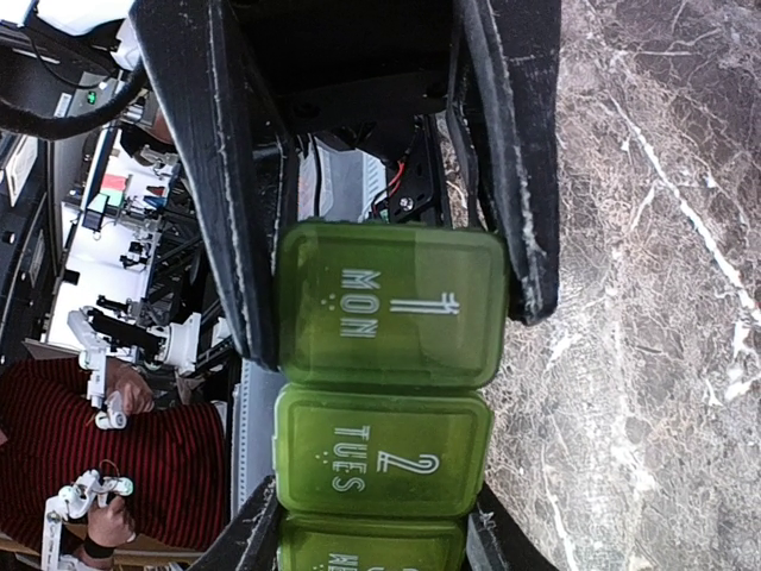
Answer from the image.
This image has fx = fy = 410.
Q: The green pill organizer at 395,306 — how long is it?
A: 3.8 cm
Q: Let's figure out how wide the green pill organizer at 395,306 is.
A: 2.7 cm
